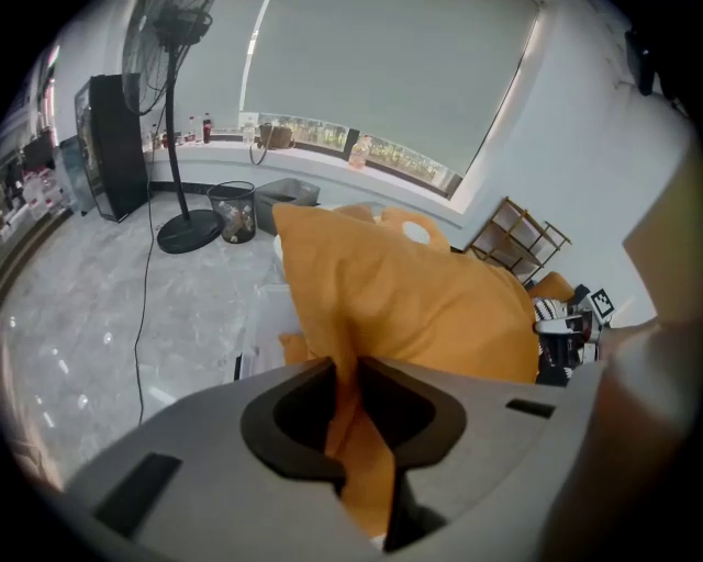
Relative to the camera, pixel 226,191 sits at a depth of 94 cm.
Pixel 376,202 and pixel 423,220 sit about 55 cm from each other.
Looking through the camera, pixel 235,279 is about 63 cm away.
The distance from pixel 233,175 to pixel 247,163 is 15 cm.
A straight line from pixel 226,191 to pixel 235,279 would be 79 cm long.
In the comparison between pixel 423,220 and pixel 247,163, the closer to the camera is pixel 423,220.
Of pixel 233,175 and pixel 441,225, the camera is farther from pixel 441,225.
